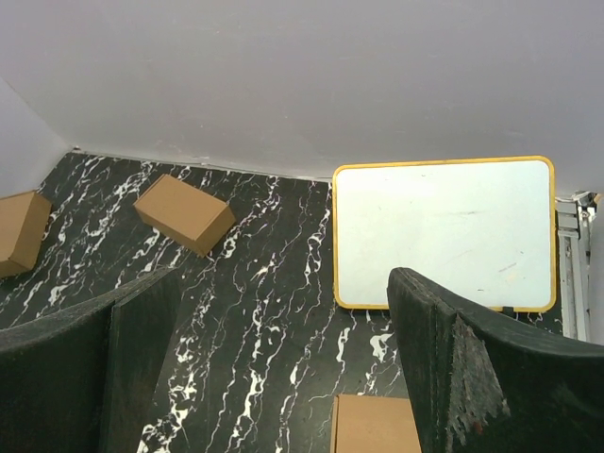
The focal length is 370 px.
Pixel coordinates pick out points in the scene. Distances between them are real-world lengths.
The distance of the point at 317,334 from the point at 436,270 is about 19.9 centimetres.
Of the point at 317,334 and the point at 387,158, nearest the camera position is the point at 317,334.
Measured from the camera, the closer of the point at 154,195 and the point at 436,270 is the point at 436,270.
